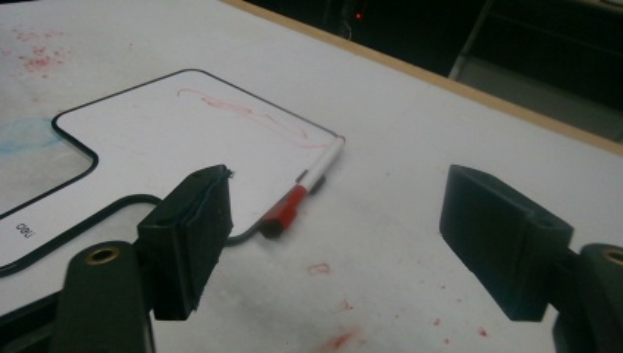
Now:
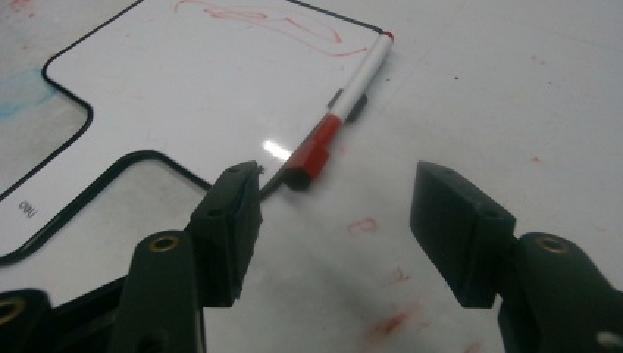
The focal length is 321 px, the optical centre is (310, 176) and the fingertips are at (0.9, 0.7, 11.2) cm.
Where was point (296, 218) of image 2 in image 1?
[267, 259]
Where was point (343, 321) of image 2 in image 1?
[302, 337]
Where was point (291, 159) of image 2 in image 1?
[268, 213]
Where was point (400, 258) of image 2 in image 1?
[347, 293]
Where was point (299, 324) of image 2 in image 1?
[266, 339]
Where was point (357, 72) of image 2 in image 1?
[319, 160]
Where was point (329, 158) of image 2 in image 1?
[297, 216]
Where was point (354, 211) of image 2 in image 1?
[313, 257]
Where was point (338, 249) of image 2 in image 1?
[300, 284]
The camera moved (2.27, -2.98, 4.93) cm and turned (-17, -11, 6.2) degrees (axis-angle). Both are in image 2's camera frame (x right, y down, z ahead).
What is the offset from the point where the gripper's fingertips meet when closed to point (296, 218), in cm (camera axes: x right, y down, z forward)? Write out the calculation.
In image 1: (267, 259)
Lens distortion: small
Corrected for the turn = (267, 259) rotated by (17, 11, -6.2) degrees = (333, 162)
Shift in y = 162 - 218 = -56 px
Pixels from centre = 162 - 176 = -14 px
Depth = (focal length · move down - pixels from centre · move ahead) / shift = (321 · (-2.98) - (-14) · 4.93) / (-56) = (-956.58 - (-69.02)) / (-56) = -887.56 / (-56) = 15.8 cm
Right of the camera = (x - centre x) · depth / focal length = (296 - 310) · 15.8 / 321 = -0.7 cm
Down from the camera = (y - centre y) · depth / focal length = (218 - 176) · 15.8 / 321 = 2.1 cm
Offset = (right, down, depth) - fingertips = (-0.7, 2.1, 15.8) - (0.9, 0.7, 11.2) = (-1.6, 1.4, 4.6) cm
Between the fingers? no
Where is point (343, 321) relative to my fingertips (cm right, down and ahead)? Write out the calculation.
In image 1: (302, 337)
Lens distortion: small
Corrected for the turn = (302, 337) rotated by (17, 11, -6.2) degrees = (374, 229)
Shift in y = 229 - 321 = -92 px
Pixels from centre = 229 - 176 = 53 px
Depth = (focal length · move down - pixels from centre · move ahead) / shift = (321 · (-2.98) - 53 · 4.93) / (-92) = (-956.58 - 261.29) / (-92) = -1217.87 / (-92) = 13.2 cm
Right of the camera = (x - centre x) · depth / focal length = (343 - 310) · 13.2 / 321 = 1.4 cm
Down from the camera = (y - centre y) · depth / focal length = (321 - 176) · 13.2 / 321 = 6.0 cm
Offset = (right, down, depth) - fingertips = (1.4, 6.0, 13.2) - (0.9, 0.7, 11.2) = (0.5, 5.3, 2.0) cm
Between the fingers? no
